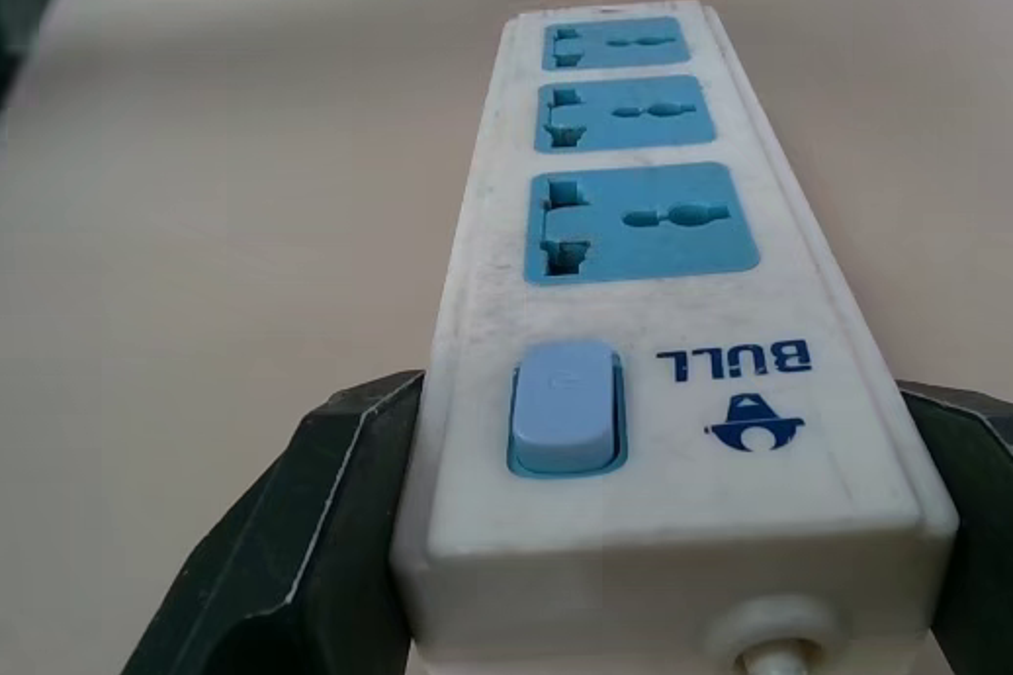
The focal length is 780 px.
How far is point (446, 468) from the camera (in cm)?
7.9
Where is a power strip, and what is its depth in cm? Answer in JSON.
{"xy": [673, 474], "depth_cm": 7.7}
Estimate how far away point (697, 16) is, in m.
0.187
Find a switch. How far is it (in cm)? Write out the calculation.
Location: (566, 413)
Edge pixels: (513, 407), (616, 407)
Size in the image = 616 - 513 = 103 px
Physical size ≈ 1.1 cm
Depth = focal length · physical size / size in the image = 780 · 1.1 / 103 = 8.3 cm
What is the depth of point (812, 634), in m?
0.073
